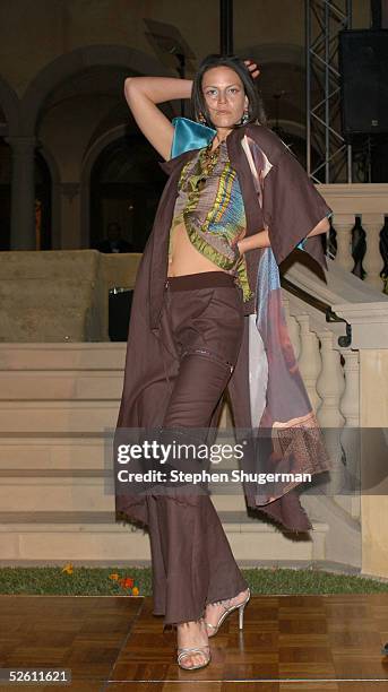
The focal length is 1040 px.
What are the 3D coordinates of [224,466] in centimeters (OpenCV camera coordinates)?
(16, 64, 552)

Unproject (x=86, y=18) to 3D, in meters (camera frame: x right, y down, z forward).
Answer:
(-1.52, -4.64, 14.71)

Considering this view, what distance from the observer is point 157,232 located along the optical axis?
11.1 ft

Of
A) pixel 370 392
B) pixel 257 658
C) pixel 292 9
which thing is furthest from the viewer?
pixel 292 9

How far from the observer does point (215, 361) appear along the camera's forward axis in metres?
3.22

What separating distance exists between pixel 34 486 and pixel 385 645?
7.82ft

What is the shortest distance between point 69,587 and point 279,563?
999mm

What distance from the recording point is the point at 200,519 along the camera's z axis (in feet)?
10.4

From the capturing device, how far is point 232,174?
10.9 ft

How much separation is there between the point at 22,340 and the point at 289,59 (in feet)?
26.2

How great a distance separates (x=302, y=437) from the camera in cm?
349

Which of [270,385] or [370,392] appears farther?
[370,392]

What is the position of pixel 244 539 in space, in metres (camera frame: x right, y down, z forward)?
(0.24, 0.90, 4.83)

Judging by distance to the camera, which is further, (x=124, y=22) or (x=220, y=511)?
(x=124, y=22)

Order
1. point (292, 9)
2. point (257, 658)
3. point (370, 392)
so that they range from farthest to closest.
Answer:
point (292, 9), point (370, 392), point (257, 658)

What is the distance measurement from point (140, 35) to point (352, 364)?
10.8 meters

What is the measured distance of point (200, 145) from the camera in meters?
3.47

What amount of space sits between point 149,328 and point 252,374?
14.9 inches

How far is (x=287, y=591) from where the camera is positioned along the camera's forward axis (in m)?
4.34

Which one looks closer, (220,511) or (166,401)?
(166,401)

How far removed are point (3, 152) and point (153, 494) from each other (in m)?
18.4

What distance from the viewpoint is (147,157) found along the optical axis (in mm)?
21156

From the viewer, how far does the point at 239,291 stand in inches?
133
